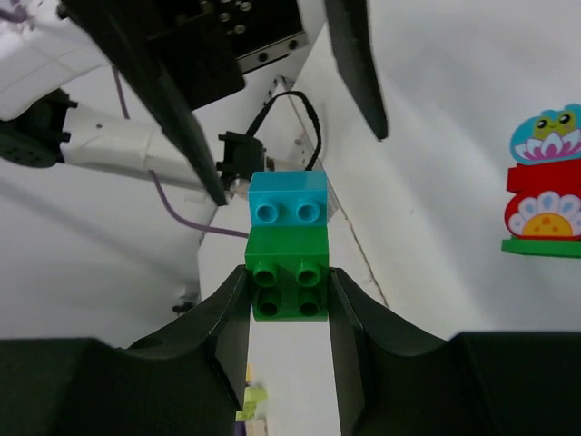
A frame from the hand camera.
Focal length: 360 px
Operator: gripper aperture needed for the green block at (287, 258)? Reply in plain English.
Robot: A grasp on the green block at (287, 258) requires a jaw opening of about 1.1 in.
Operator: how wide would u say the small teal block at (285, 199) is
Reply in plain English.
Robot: The estimated width of the small teal block at (285, 199) is 1.2 in.
